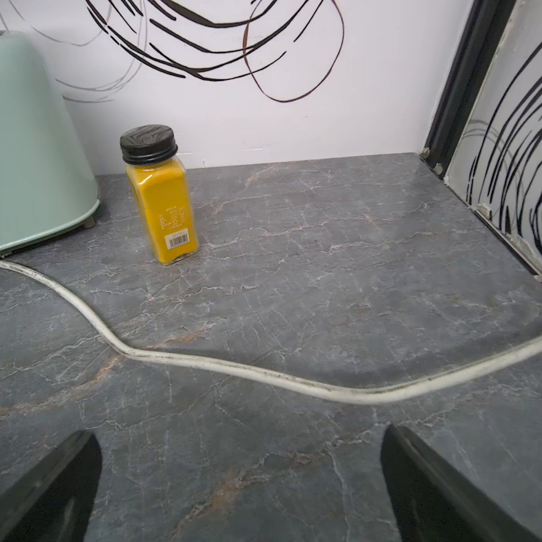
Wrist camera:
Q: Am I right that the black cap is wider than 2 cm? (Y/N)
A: Y
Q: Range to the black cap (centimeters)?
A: about 22.4 cm
